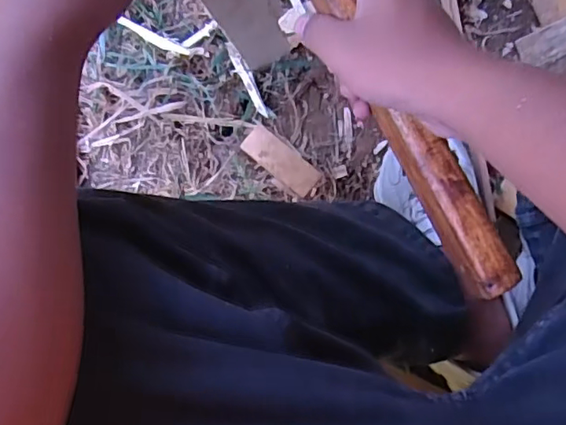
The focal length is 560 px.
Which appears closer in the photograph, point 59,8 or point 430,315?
point 59,8

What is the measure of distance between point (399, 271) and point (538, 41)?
13.96 inches

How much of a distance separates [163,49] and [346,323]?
0.374 m

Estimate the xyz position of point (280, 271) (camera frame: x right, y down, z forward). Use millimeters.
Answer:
(-2, 39, 372)

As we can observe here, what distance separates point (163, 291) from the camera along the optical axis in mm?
297

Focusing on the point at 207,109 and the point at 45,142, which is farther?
the point at 207,109

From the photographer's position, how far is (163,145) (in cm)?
61.1

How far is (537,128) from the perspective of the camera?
249mm

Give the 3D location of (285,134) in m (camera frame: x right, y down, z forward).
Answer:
(0.003, -0.088, 0.632)

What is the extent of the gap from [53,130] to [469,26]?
534 millimetres

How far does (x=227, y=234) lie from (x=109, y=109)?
0.309m

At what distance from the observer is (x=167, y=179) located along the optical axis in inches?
23.77

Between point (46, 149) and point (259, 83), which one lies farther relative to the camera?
point (259, 83)

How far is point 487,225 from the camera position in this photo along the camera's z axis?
33.2cm

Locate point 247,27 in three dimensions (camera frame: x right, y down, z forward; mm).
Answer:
(-35, -179, 542)

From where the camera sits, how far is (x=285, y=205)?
465 mm

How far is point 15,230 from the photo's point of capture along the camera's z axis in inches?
9.47

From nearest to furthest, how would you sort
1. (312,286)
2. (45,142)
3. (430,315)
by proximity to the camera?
1. (45,142)
2. (312,286)
3. (430,315)

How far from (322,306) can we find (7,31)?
25.0cm

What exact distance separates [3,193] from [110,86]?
0.372 m

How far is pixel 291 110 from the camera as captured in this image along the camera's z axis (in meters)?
0.632

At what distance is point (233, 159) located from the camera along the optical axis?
62.0 centimetres

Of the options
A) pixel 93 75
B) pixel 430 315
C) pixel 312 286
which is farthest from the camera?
pixel 93 75
